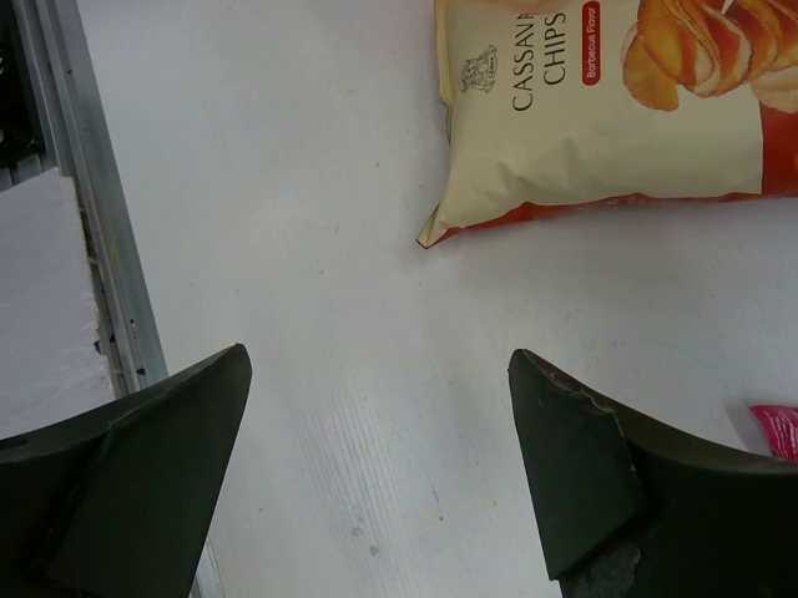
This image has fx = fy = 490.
To center the gripper on the chip bag at pixel x=591, y=102, go left or right?
Right.

How far must the end effector move forward until its tips are level with the chip bag at pixel x=591, y=102? No need to be exact.
157 millimeters.

How far am I from the pink packet at pixel x=777, y=417, measured at the fingertips? No need to be exact.
249 millimeters.

